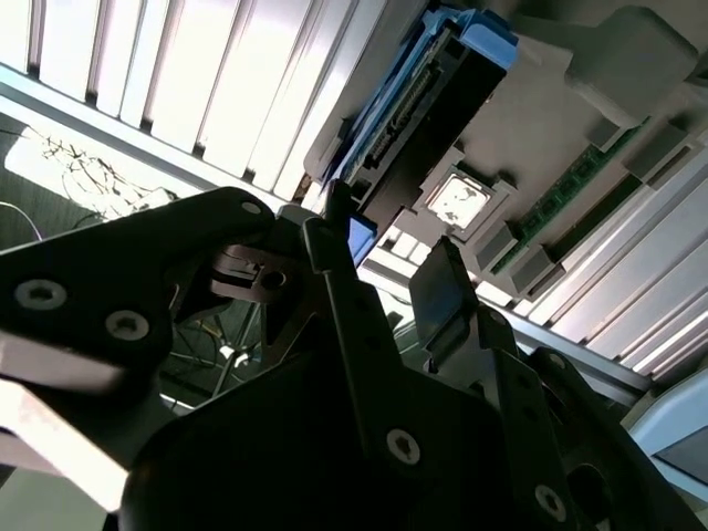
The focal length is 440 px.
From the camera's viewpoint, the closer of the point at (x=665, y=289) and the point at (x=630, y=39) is the point at (x=630, y=39).
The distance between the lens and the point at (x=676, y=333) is 37.4cm.
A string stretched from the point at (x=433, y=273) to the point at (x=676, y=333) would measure 34.0cm.
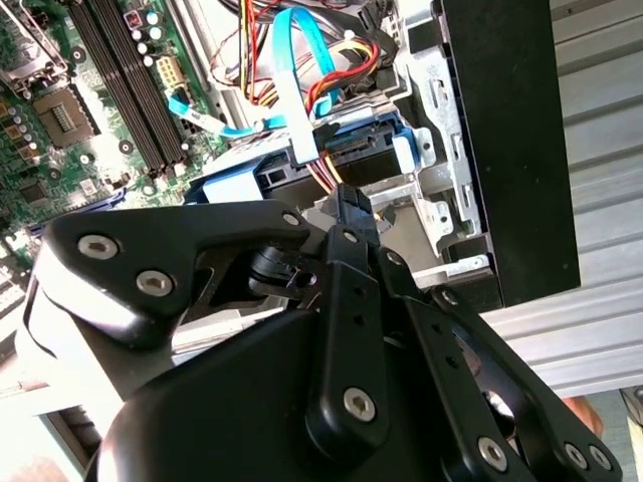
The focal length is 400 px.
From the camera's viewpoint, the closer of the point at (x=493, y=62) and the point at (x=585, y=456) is the point at (x=585, y=456).
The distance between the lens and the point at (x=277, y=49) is 14.8cm.
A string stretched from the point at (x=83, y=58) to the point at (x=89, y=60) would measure 0.4cm.
